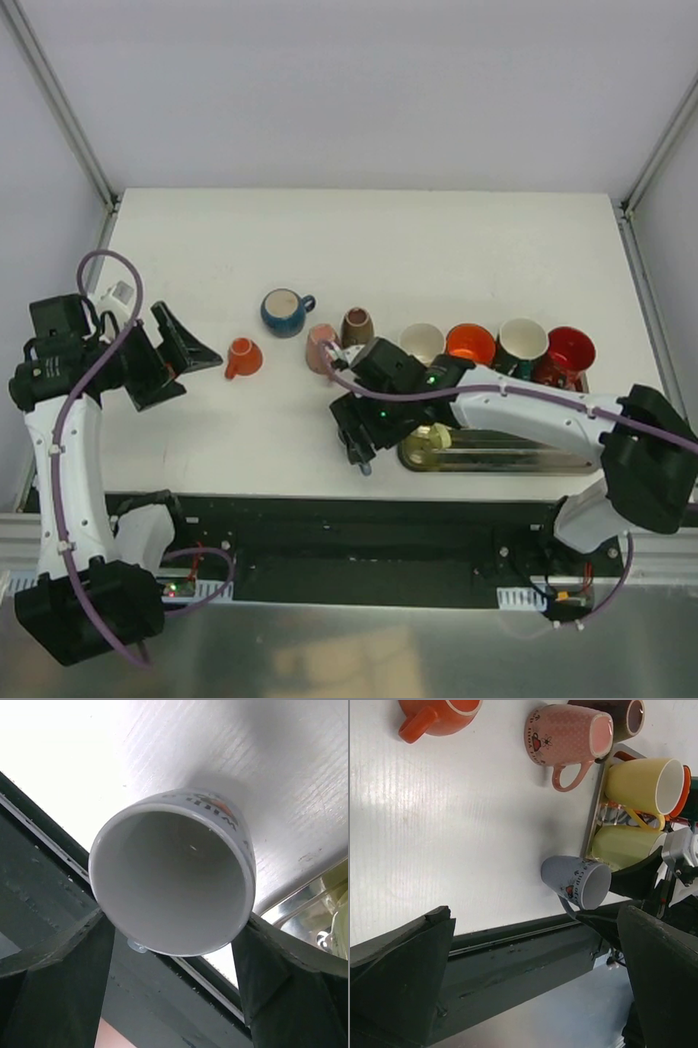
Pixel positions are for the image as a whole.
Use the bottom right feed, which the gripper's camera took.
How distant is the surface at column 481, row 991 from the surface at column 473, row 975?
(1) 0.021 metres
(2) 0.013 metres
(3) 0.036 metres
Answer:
3
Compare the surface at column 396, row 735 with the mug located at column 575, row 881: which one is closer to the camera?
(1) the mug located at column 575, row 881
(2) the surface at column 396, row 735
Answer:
2
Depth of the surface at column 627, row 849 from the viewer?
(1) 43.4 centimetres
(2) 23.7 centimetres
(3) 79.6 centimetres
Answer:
1
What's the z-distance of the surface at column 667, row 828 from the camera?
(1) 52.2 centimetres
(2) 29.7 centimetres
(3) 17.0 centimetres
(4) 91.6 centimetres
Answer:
1
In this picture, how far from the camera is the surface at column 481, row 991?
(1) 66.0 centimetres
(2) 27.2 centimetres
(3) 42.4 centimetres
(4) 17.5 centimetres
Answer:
3
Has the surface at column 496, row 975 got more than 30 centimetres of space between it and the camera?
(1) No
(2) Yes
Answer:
2
